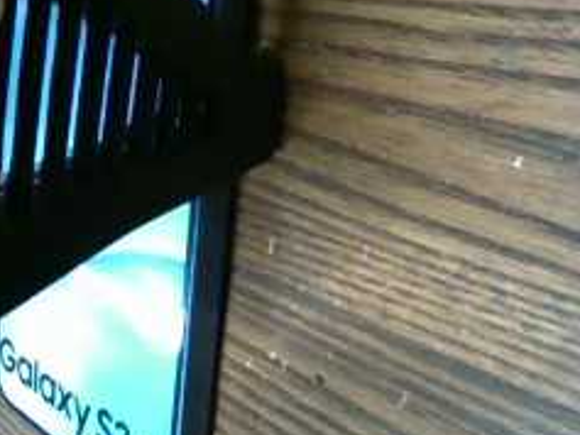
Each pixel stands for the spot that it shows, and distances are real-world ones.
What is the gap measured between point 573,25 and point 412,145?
0.093 ft

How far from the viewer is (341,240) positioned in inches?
5.10

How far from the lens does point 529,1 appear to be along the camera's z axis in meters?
0.105

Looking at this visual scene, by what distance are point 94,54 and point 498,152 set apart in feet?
0.180

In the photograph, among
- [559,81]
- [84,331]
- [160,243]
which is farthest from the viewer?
[84,331]

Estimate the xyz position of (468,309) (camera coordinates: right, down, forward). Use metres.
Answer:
(0.026, 0.013, 0.115)

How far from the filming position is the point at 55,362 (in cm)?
18.2

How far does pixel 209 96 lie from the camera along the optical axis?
0.118m

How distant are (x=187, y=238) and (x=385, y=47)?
51 mm

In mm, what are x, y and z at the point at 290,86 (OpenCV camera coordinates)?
(0, -22, 134)

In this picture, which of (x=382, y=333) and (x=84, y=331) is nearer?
(x=382, y=333)

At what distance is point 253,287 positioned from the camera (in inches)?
5.68

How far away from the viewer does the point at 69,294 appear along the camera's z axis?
0.573ft

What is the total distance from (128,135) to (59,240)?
0.058ft

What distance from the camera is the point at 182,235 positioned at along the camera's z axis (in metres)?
0.146

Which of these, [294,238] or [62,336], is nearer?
[294,238]

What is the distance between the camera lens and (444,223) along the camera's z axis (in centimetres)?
11.6

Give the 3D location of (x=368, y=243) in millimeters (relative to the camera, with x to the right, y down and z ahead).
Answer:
(12, 4, 126)

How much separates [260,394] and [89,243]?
56 mm

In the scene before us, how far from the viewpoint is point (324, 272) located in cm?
13.3

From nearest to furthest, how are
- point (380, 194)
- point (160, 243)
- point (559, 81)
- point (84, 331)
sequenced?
1. point (559, 81)
2. point (380, 194)
3. point (160, 243)
4. point (84, 331)

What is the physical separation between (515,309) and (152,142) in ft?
0.180
